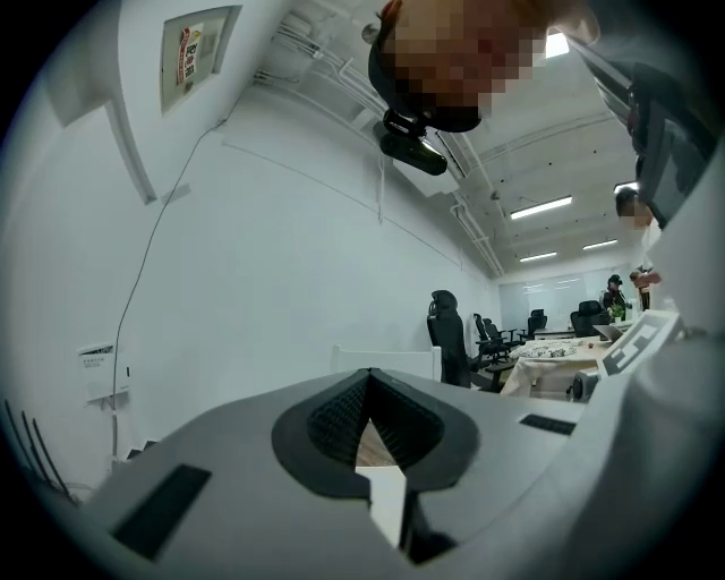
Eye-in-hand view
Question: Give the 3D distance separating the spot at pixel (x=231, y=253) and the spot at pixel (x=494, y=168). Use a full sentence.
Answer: The 3D distance between the spot at pixel (x=231, y=253) and the spot at pixel (x=494, y=168) comes to 3.72 m.

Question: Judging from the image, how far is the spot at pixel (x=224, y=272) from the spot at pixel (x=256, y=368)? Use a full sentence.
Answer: The spot at pixel (x=256, y=368) lies at a distance from the spot at pixel (x=224, y=272) of about 0.58 m.

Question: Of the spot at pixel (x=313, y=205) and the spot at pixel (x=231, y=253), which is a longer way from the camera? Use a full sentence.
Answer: Ranking the spot at pixel (x=313, y=205) and the spot at pixel (x=231, y=253) by depth, the farther comes out as the spot at pixel (x=313, y=205).

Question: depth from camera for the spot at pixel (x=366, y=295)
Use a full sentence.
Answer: The spot at pixel (x=366, y=295) is at a depth of 1.48 m.

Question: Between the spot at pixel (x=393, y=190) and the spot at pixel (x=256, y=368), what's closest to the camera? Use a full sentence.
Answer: In this photo, of the spot at pixel (x=393, y=190) and the spot at pixel (x=256, y=368), the one closer to the camera is the spot at pixel (x=256, y=368).

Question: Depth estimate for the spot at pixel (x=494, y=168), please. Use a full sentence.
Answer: The depth at the spot at pixel (x=494, y=168) is 2.12 m.

